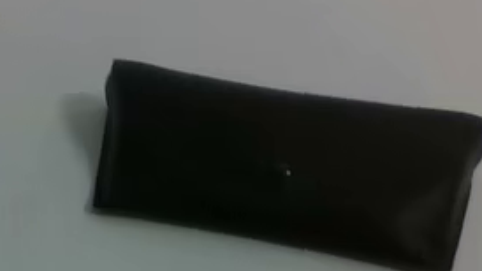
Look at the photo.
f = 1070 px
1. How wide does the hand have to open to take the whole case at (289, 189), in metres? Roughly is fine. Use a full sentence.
To fit around the whole case at (289, 189), the fingers should spread 0.07 m.
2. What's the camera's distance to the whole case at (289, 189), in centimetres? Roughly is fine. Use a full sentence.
The whole case at (289, 189) sits 48 cm from the camera.
